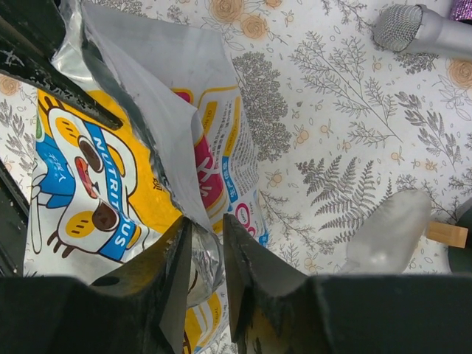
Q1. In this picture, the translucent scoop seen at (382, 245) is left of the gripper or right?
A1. right

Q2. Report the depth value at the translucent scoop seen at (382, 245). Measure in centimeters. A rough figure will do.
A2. 35 centimetres

